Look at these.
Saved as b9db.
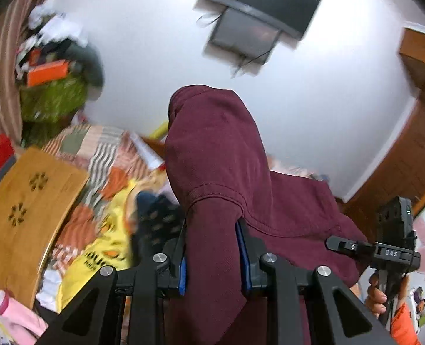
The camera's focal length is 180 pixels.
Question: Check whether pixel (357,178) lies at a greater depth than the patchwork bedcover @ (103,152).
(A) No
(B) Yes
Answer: B

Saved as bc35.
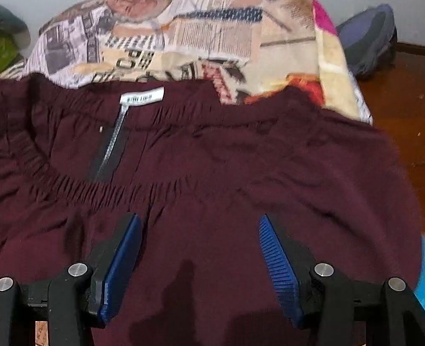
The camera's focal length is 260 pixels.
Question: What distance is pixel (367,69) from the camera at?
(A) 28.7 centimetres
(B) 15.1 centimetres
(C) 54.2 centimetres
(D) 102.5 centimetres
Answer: D

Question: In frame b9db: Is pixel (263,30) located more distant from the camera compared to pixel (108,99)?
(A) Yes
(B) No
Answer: B

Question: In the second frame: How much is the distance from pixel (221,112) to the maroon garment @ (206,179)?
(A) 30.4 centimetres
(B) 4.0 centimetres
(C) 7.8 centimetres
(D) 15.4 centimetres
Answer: C

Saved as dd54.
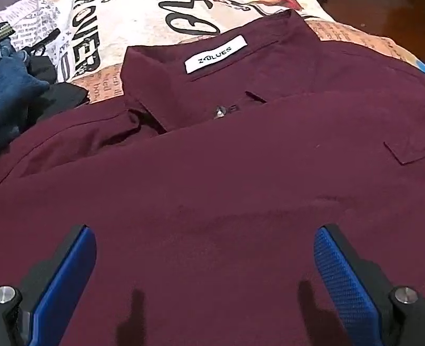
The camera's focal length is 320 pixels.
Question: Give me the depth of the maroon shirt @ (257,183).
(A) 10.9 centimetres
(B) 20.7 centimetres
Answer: B

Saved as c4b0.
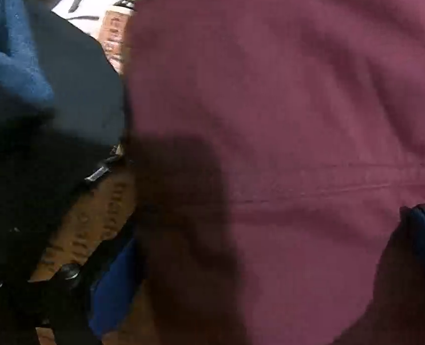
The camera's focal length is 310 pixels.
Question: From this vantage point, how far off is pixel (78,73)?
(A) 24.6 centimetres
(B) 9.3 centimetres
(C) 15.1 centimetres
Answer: B

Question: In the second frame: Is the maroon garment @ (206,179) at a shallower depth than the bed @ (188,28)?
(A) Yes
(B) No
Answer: A

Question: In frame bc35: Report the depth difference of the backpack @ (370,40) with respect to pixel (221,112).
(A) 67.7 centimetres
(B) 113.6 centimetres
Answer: A

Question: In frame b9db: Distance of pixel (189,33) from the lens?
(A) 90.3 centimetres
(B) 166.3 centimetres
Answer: A

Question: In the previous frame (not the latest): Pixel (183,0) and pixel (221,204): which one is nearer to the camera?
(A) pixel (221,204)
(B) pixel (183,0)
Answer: A

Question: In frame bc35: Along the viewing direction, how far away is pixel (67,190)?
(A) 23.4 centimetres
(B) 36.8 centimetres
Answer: A

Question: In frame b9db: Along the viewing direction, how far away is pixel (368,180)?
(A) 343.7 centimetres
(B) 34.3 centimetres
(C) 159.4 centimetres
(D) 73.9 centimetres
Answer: C

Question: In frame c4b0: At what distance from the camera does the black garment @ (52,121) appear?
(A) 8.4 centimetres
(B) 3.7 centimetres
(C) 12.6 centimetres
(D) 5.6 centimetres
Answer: A

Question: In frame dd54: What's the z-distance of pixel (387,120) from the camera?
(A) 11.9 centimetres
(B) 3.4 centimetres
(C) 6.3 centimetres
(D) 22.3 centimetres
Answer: D

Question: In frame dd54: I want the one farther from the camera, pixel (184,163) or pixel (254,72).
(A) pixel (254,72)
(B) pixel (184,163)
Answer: A

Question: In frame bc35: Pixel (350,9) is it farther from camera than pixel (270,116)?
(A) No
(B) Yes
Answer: B

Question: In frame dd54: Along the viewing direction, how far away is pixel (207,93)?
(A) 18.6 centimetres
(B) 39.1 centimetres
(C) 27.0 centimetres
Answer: C

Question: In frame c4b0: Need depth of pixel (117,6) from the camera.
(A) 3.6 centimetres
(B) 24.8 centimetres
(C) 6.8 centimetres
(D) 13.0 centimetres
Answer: D

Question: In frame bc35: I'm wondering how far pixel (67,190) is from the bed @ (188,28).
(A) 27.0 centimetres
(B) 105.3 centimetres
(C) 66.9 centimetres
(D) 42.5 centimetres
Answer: D

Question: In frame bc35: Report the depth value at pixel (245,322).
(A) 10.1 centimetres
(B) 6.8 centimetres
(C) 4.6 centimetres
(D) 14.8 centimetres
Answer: D

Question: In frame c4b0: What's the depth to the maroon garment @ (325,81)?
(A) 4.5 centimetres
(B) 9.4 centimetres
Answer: B

